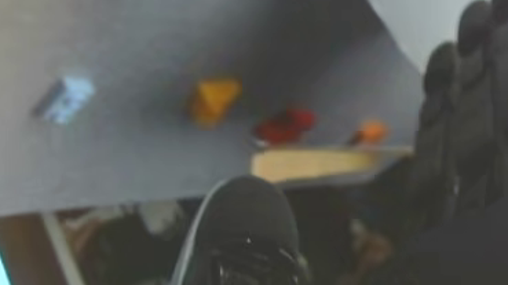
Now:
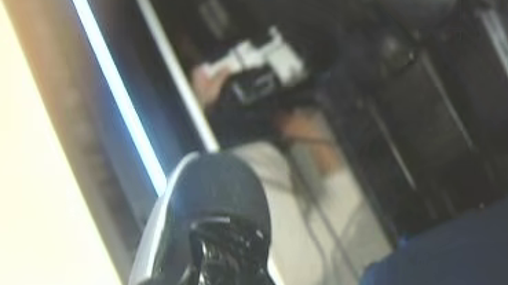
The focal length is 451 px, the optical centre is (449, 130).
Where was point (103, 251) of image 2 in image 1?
out of view
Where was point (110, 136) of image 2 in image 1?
out of view
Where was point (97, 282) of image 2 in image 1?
out of view
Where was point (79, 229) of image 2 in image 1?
out of view
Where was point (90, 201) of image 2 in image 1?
out of view
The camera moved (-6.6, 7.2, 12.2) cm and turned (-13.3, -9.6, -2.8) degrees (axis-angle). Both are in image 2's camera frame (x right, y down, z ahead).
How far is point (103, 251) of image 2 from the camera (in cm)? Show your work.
In image 1: out of view, so can't triangulate
Depth ≈ 42.0 cm
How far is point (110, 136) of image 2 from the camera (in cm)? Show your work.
In image 1: out of view, so can't triangulate
Depth ≈ 46.8 cm
